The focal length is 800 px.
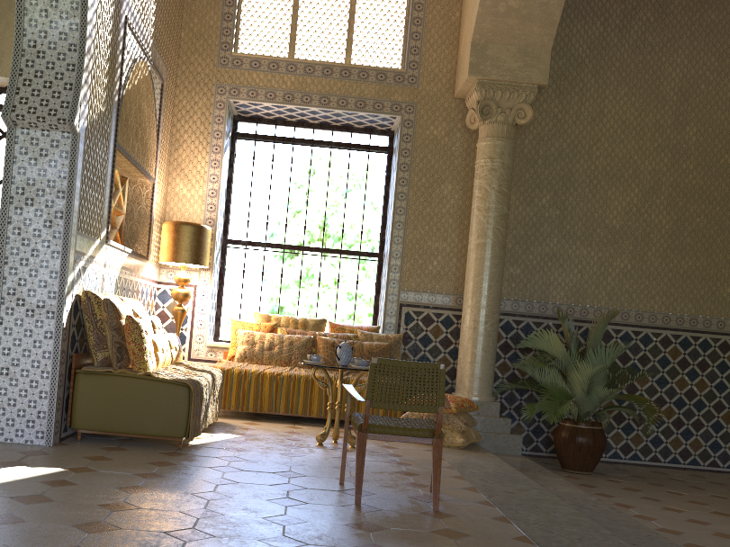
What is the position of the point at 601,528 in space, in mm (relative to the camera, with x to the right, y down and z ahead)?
(1911, 2059, 6382)

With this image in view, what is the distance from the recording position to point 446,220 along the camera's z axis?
13.2m

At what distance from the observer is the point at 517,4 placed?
39.1 ft

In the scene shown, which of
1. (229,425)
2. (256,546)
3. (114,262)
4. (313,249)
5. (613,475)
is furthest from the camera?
(313,249)

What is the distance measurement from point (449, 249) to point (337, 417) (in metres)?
4.38

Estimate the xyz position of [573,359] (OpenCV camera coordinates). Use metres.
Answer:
(2.98, 1.24, 11.49)

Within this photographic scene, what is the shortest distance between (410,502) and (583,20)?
973cm

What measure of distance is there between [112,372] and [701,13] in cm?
1119

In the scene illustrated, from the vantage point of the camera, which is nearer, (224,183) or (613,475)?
(613,475)

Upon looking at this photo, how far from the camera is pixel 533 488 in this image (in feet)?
26.0

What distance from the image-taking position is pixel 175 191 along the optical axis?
42.2ft

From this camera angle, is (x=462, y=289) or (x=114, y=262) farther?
(x=462, y=289)

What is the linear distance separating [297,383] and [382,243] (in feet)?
11.7

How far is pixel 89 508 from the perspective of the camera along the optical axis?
17.6 ft

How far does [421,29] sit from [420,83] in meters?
0.87

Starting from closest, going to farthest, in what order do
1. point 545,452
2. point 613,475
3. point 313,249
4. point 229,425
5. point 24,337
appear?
point 24,337 → point 229,425 → point 613,475 → point 545,452 → point 313,249

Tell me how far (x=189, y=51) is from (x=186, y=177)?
2.02m

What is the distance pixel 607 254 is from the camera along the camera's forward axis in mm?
13327

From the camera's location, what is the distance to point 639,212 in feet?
44.0

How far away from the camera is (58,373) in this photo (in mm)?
7650

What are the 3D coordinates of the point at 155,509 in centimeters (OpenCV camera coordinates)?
(-150, 169, 554)

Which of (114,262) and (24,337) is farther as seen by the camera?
(114,262)

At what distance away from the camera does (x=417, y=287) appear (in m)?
13.1
